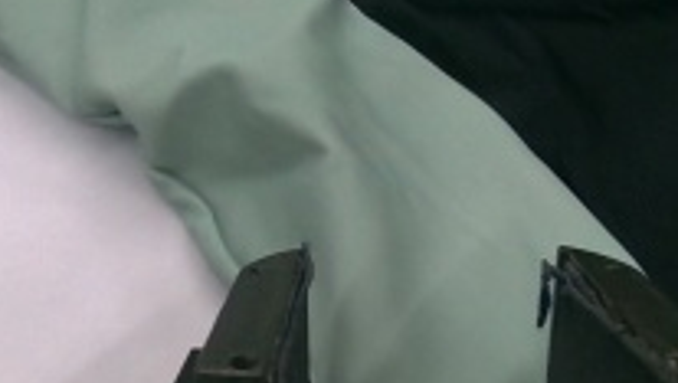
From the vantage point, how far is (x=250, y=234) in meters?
0.146

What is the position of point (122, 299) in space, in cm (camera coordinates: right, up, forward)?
(-4.4, -2.2, 14.4)

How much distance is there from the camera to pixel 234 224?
0.148m

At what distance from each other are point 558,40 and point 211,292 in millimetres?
110

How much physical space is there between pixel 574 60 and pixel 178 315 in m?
0.115

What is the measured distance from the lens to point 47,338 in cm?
13.9

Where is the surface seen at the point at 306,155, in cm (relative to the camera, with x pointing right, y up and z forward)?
(-0.7, 0.7, 14.9)

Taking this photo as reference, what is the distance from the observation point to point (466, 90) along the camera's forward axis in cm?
17.6

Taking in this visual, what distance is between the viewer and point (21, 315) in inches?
5.61

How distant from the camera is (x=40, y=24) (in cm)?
17.5

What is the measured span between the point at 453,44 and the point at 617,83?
0.042m

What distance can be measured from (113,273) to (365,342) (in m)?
0.060

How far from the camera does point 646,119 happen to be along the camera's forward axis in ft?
0.559

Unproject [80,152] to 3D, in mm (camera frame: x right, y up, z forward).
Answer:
(-60, 9, 167)

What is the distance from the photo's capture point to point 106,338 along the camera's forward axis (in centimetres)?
13.9

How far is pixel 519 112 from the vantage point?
0.173 metres
